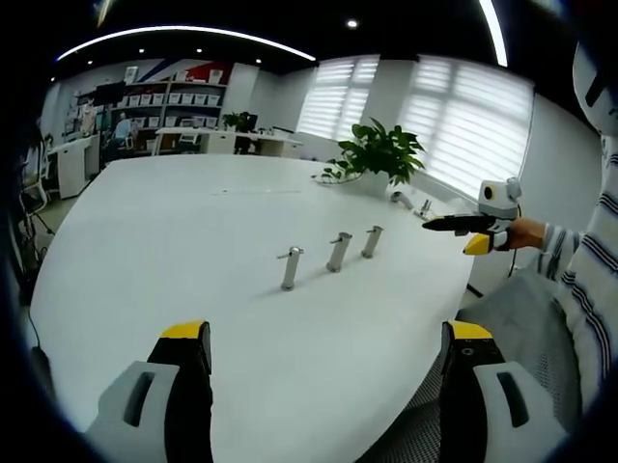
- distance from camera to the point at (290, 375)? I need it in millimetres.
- Close to 163 mm.
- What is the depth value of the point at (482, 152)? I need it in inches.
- Its depth is about 64.3 in.
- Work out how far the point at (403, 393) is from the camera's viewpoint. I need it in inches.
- About 6.4 in.
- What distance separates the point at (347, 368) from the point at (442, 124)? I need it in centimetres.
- My estimate is 267.9 cm.
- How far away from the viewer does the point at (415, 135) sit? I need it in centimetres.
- Close to 74.9 cm.
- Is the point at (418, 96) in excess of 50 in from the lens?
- yes
